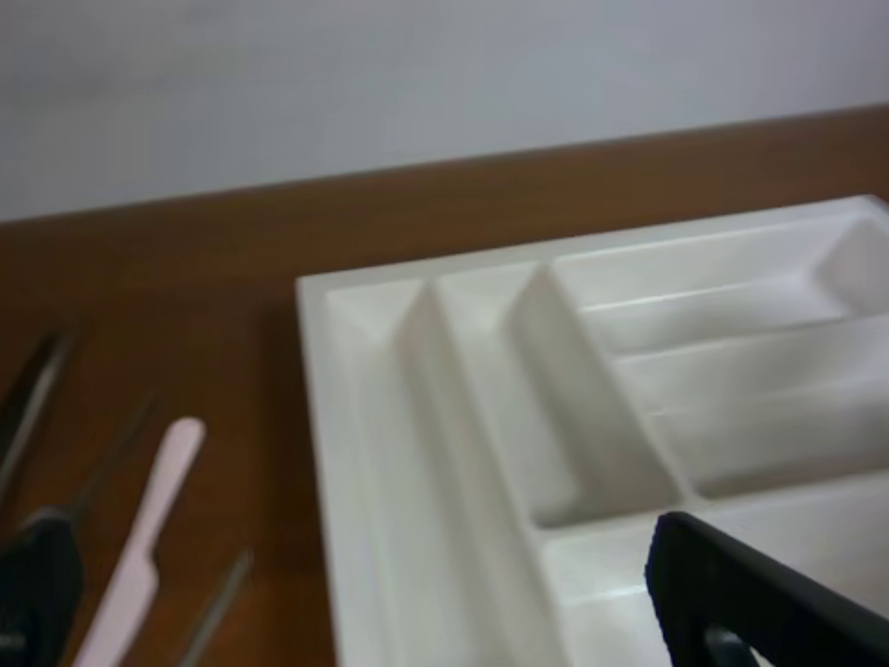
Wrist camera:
[request] How far forward must the end effector still travel before its fingertips come level with the tray @ (571, 386)?
[reply] 0.274 metres.
[request] how far left or right do the fingers have to go to be in line with the tray @ (571, 386)
[reply] Right: 0.134 metres.
